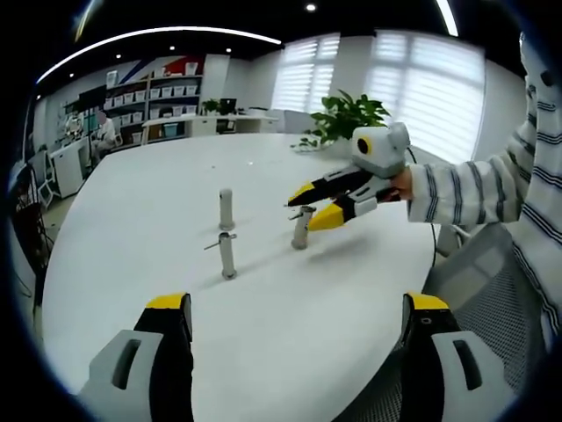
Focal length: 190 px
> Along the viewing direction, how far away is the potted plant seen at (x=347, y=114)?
768 millimetres.
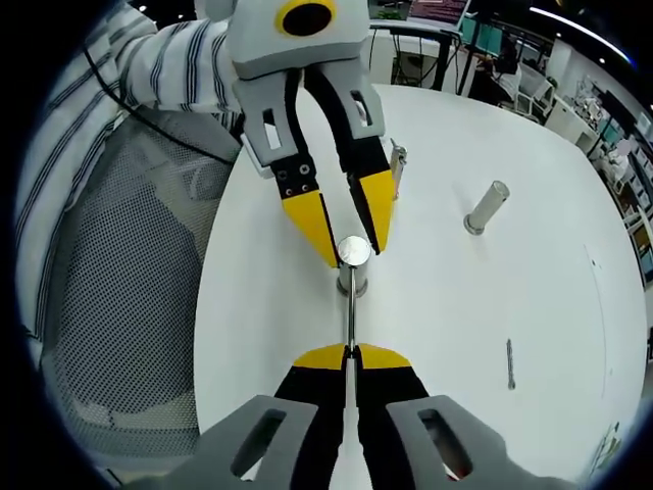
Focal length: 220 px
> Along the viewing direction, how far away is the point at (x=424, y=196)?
226 millimetres.
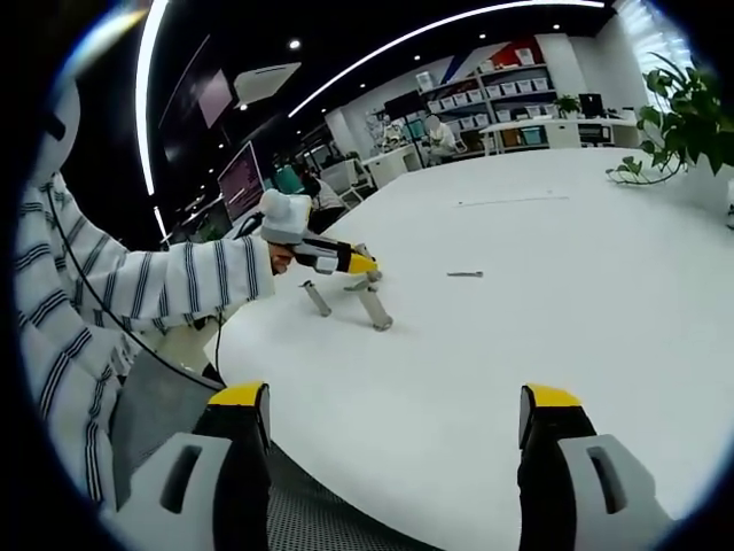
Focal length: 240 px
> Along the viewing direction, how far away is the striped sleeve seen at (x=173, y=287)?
252 millimetres.
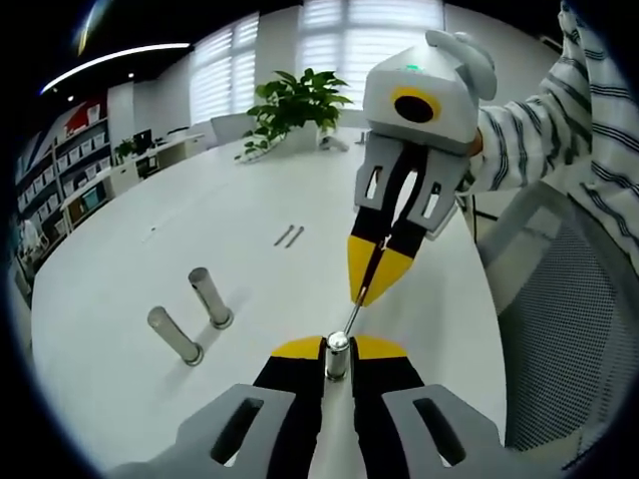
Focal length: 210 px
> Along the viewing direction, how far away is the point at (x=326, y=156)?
740 millimetres.
